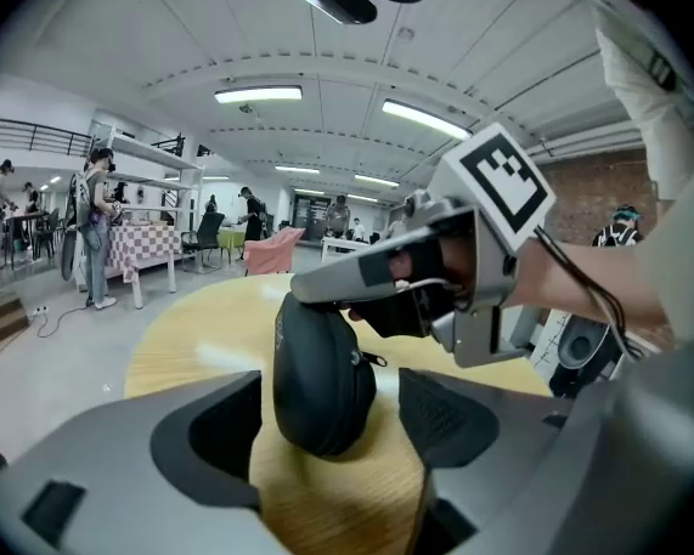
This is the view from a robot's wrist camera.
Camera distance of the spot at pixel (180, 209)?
94.4 inches
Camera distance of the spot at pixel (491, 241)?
4.2 inches
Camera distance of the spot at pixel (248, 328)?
8.6 inches
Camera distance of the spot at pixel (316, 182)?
193.7 inches
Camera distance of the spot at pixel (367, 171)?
186.5 inches
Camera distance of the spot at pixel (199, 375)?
4.9 inches
